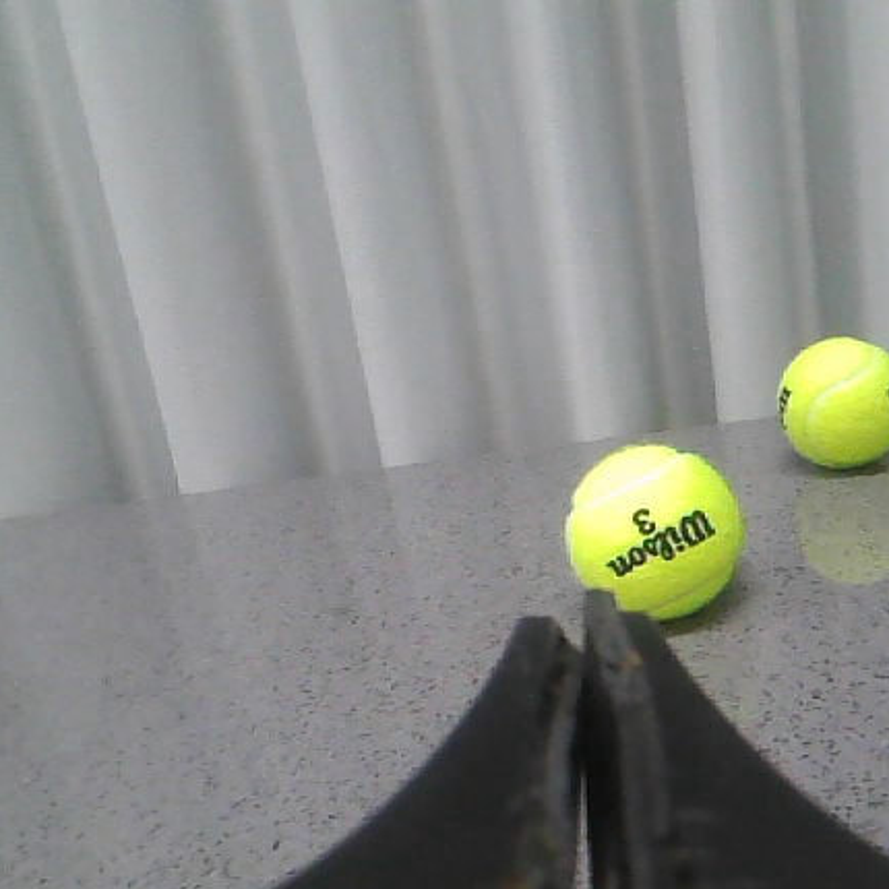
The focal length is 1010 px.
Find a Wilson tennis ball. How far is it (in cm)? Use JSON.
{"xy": [656, 532], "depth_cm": 36.4}
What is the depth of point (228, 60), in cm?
63.4
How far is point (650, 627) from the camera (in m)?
0.116
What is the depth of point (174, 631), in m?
0.466
